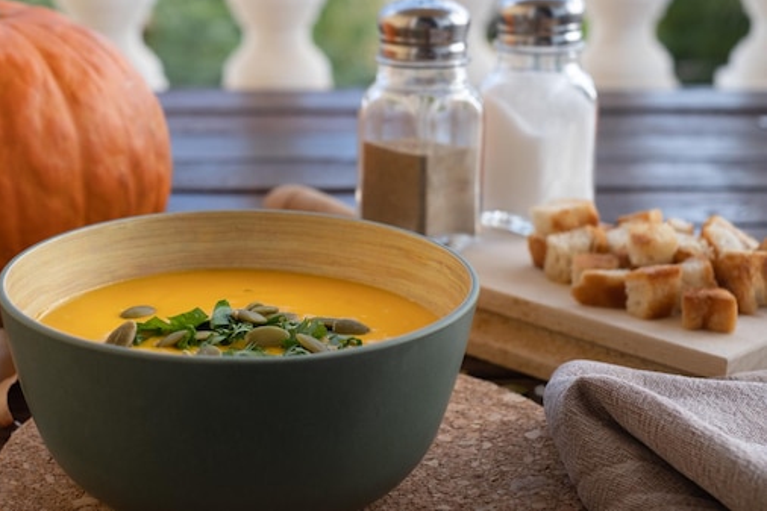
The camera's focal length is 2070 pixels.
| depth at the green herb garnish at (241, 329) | 651 mm |
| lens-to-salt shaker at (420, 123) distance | 880 mm |
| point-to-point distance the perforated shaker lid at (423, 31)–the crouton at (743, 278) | 176 mm |
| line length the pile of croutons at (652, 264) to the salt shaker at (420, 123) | 144 mm |
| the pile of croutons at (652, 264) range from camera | 774 mm |
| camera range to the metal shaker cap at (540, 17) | 886 mm |
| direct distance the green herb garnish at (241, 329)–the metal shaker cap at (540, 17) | 290 mm |
